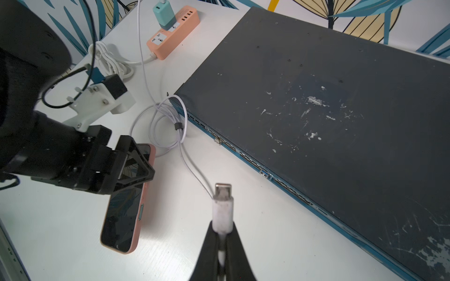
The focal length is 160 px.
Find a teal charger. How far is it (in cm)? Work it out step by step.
Location: (163, 11)
Edges: (156, 19), (173, 11)
Span in pixels = √((173 - 156)² + (19 - 11)²) = 19 px
Actual span ≈ 4.4 cm
Depth = focal length · actual span / span in pixels = 160 · 4.4 / 19 = 37.1 cm
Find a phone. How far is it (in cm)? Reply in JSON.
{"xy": [121, 229], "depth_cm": 23.0}
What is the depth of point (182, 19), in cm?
42.2
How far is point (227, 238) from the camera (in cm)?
7.7
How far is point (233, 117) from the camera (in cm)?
27.2
